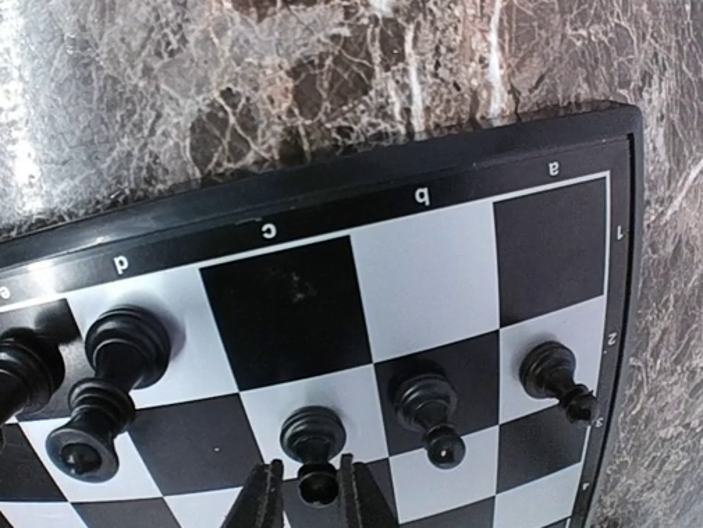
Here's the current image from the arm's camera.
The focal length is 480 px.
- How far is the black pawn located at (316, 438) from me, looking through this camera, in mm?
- ~107mm
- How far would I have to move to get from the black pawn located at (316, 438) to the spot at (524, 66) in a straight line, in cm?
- ~10.2cm
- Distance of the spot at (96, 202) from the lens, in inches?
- ~4.0in
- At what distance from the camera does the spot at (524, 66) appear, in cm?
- ~10.6cm
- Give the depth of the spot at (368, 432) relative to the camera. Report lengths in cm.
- ~11.6cm
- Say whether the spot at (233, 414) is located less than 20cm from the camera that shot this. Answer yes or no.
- yes
